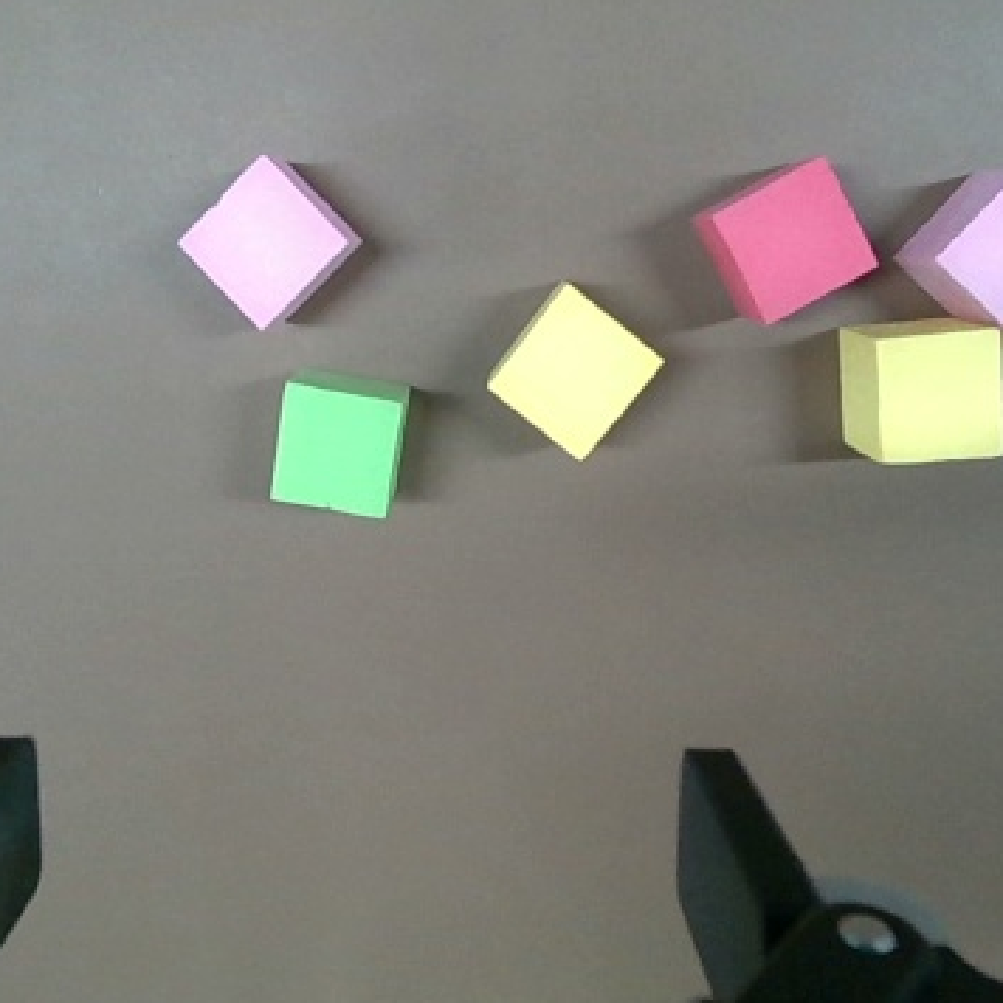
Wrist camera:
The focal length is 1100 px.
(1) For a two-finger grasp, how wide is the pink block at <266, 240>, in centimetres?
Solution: 6.5
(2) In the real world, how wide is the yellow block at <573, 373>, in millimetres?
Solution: 60
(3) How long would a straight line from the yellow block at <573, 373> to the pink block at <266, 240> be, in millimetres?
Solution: 162
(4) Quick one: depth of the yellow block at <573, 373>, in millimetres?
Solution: 530
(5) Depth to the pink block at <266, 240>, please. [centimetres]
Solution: 53.0
